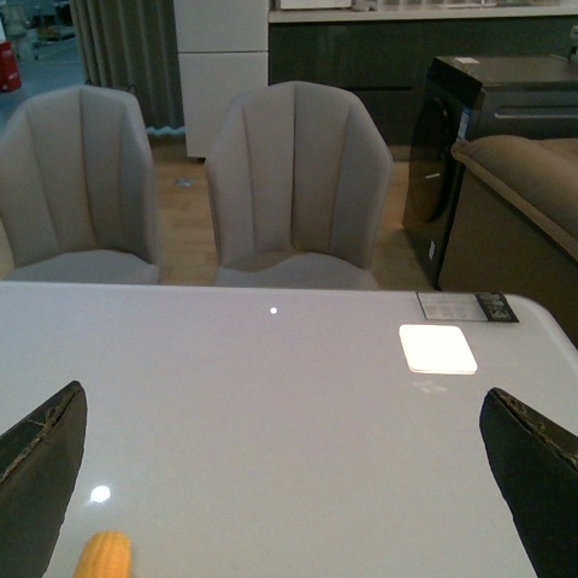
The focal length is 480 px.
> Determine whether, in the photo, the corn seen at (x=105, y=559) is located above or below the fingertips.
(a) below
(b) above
(a) below
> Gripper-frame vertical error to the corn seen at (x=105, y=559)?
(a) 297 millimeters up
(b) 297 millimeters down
(b) 297 millimeters down
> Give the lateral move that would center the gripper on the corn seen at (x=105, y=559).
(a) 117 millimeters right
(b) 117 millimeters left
(b) 117 millimeters left
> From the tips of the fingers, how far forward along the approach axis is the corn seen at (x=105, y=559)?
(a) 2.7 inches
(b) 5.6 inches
(b) 5.6 inches
